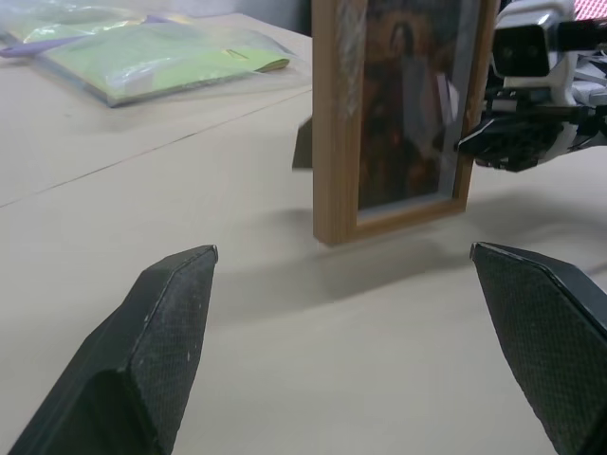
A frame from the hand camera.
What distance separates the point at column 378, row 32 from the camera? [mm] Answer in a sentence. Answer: The distance from the camera to the point at column 378, row 32 is 187 mm.
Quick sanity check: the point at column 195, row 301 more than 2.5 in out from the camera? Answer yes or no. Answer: yes
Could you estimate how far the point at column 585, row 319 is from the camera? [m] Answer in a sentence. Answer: From the viewpoint of this photo, the point at column 585, row 319 is 0.06 m away.
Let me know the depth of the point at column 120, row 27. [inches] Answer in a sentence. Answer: From where the picture was taken, the point at column 120, row 27 is about 21 in away.
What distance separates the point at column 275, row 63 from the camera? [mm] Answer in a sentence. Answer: In camera coordinates, the point at column 275, row 63 has a depth of 506 mm.
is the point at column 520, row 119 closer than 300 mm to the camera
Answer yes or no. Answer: yes
